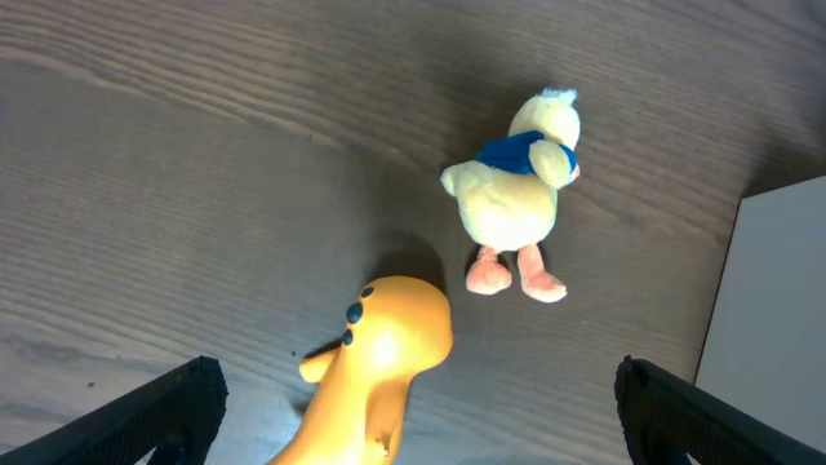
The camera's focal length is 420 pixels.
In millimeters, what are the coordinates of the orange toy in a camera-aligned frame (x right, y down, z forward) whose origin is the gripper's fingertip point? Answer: (-10, 29, 147)
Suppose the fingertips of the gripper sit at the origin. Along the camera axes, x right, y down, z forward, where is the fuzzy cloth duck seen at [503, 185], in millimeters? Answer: (55, -63, 165)
